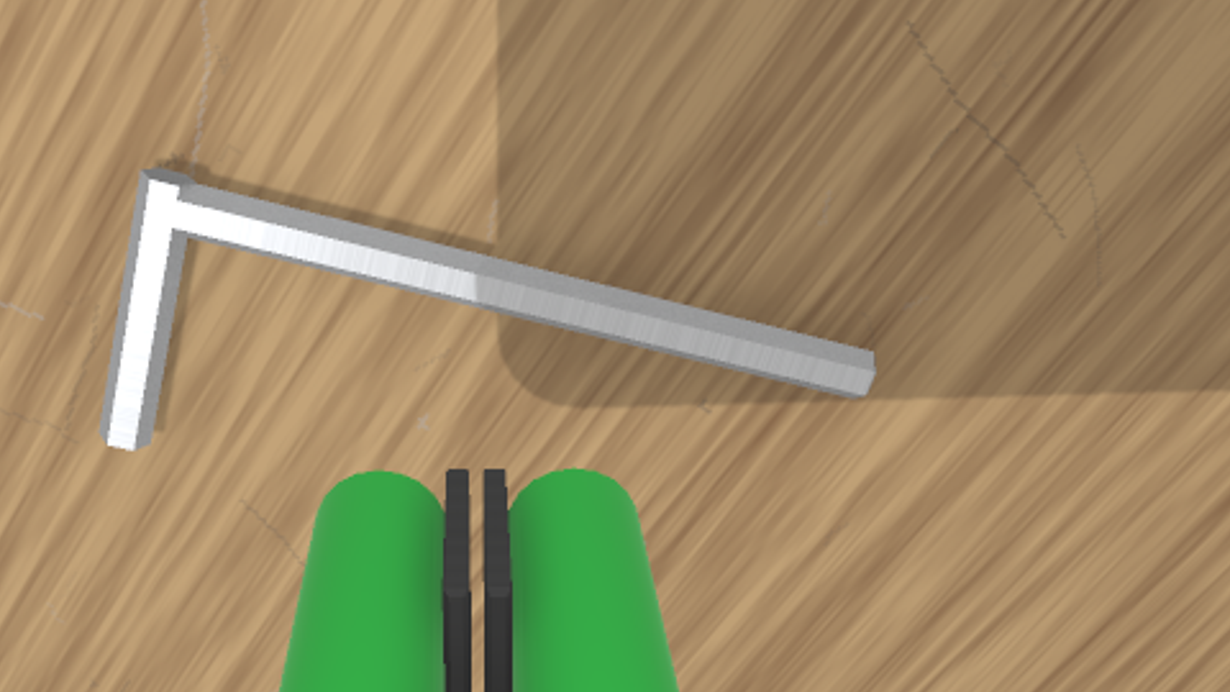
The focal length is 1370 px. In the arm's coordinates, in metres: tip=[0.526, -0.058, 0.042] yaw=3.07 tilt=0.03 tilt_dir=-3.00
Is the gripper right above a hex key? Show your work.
Hex key: pixel (421, 272)
Spot straight below the gripper: (461, 368)
Gap right in the image ~ -0.004 m
Gap up in the image ~ 0.013 m
Image right, in the arm's axes = (cos(yaw), sin(yaw)) = (cos(3.07), sin(3.07)) = (-0.997, 0.072)
Image up, in the arm's axes = (-sin(yaw), cos(yaw)) = (-0.072, -0.997)
Move = gap right * image right + gap up * image up = -0.004 * (-0.997, 0.072) + 0.013 * (-0.072, -0.997) = (0.003, -0.013) m
Goal = tip + move = (0.526, -0.058) + (0.003, -0.013) = (0.529, -0.071) m
Distance to move = sqrt(0.003**2 + (-0.013)**2) = 0.013 m
Lined up (within 0.02 m)? 0.013 < 0.02, so yes
